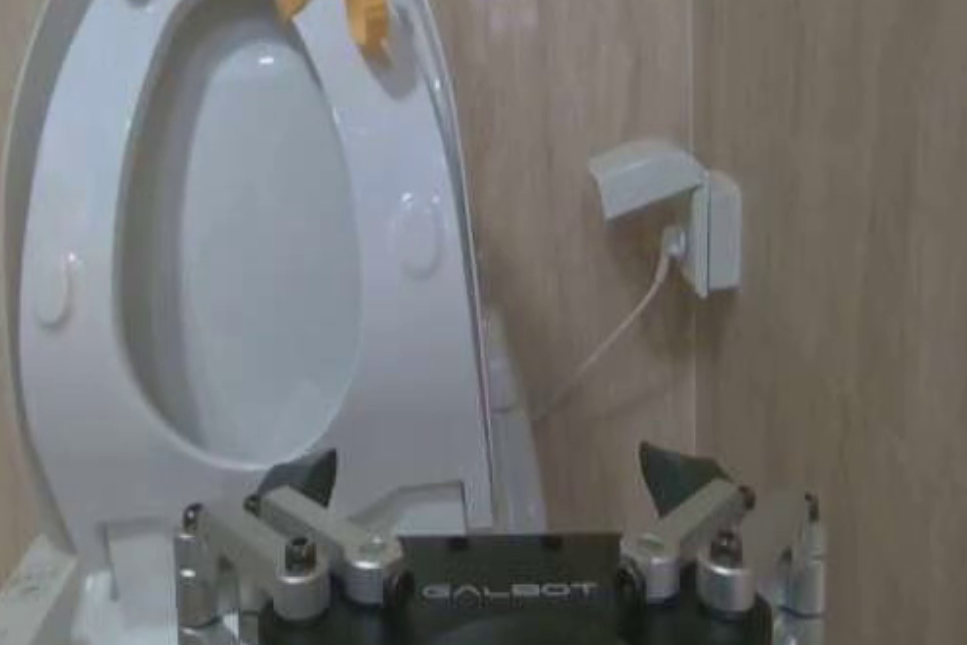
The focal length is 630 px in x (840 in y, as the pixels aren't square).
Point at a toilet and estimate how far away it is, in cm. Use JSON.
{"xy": [241, 284], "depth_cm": 56.2}
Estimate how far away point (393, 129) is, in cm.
49.1
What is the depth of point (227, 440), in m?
0.583
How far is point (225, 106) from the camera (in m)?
0.547
